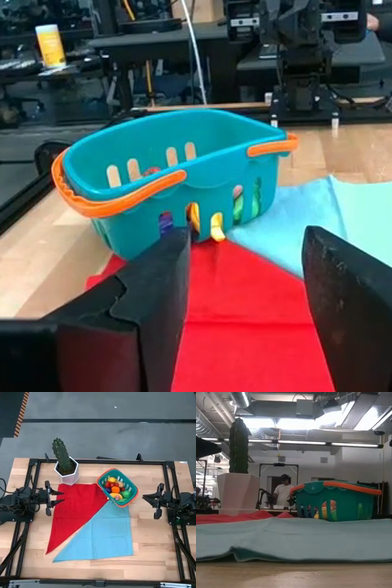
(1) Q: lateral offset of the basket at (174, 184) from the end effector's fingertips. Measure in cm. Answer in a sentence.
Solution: Centering the tool tip on the basket at (174, 184) calls for a sideways translation of 4.4 centimetres to the left.
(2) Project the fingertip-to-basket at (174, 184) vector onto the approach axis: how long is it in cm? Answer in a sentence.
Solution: Along the gripper's pointing direction, the basket at (174, 184) lies ahead of the fingertips by 21.8 centimetres.
